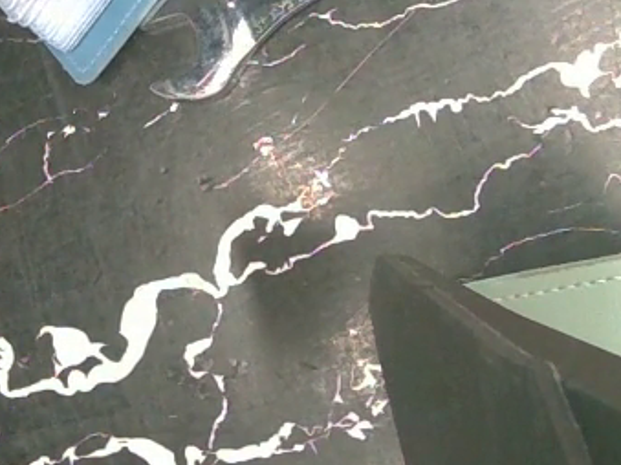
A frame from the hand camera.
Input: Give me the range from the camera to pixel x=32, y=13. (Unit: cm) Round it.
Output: About 22 cm
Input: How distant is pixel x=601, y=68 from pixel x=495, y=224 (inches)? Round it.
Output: About 2 in
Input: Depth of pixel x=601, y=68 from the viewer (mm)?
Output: About 202 mm
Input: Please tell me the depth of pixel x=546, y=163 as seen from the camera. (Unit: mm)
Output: About 207 mm
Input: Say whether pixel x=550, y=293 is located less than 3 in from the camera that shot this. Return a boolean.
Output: False
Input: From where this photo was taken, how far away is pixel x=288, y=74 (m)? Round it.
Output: About 0.22 m
